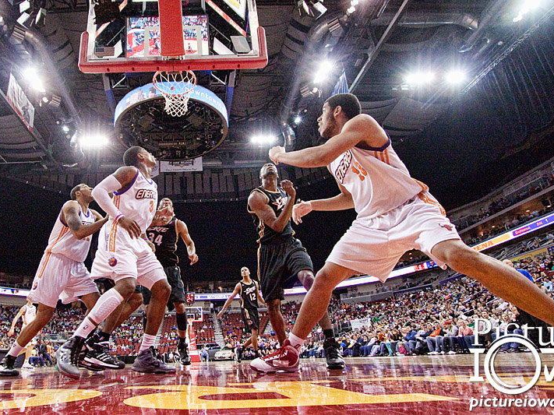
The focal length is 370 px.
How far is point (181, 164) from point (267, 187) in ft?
40.5

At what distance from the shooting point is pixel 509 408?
0.99m

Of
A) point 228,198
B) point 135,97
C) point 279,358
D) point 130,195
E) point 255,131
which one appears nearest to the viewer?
point 279,358

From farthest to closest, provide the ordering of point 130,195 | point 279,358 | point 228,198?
point 228,198, point 130,195, point 279,358

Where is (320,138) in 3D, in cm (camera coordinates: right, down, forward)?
(194, -303, 1612)

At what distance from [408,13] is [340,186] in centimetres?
851

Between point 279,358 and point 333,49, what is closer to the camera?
point 279,358

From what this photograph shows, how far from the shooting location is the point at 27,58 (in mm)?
10346

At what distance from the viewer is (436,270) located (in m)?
24.1

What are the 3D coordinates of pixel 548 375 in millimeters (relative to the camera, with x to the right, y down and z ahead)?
(1183, 734, 1560)

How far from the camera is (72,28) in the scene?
34.5ft

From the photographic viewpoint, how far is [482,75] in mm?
12914

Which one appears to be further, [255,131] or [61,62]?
[255,131]

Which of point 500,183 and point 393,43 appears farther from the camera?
point 500,183

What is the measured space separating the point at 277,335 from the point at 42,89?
11.3 m

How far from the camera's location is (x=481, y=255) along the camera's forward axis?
164 cm

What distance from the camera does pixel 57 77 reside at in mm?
11108

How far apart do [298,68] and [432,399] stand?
10898 mm

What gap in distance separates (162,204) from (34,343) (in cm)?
848

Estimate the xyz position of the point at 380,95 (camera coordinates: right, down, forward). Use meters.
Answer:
(3.63, -3.92, 12.69)

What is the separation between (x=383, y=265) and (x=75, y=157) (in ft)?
49.7

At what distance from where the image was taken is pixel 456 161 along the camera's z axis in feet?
66.2

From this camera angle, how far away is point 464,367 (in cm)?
252
